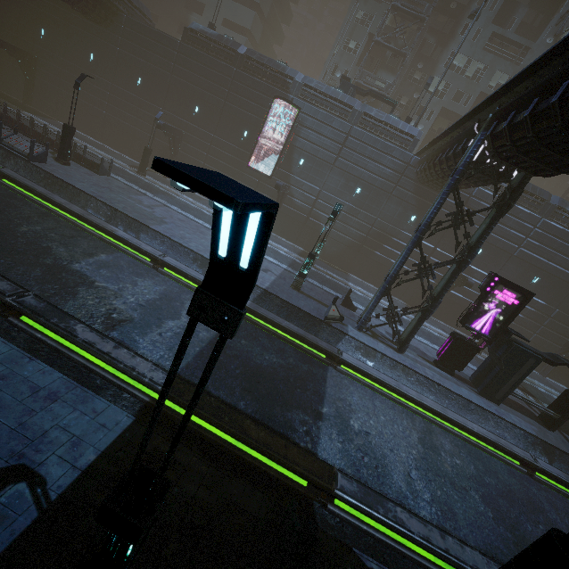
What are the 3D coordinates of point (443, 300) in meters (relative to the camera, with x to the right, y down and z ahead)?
(15.54, 1.61, 27.88)

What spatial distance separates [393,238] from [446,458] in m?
19.8

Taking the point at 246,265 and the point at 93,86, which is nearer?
the point at 246,265

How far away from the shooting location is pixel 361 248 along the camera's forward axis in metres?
28.0

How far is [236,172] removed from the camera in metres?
28.7

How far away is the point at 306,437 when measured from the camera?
30.2ft

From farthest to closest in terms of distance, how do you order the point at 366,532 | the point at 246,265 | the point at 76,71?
the point at 76,71, the point at 366,532, the point at 246,265

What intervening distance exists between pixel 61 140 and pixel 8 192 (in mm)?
5763

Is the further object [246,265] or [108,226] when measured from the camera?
[108,226]

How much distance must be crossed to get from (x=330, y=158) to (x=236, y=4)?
2884cm

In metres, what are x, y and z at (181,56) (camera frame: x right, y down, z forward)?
(-9.72, -21.50, 26.92)

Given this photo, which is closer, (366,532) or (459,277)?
(366,532)

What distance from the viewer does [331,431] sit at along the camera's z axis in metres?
9.94

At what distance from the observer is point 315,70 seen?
64814 millimetres

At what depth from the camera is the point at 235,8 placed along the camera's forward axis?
37.2 metres

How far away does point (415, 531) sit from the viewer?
7.14m

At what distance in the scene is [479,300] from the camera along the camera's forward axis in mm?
15447

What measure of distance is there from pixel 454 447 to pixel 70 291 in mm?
16695

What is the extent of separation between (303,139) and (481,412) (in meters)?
24.9

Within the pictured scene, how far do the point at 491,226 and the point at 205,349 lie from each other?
14.0m

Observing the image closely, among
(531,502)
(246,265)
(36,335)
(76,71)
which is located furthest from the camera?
(76,71)

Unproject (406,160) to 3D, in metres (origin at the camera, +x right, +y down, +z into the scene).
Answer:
(10.77, -10.93, 25.25)

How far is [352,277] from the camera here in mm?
27814
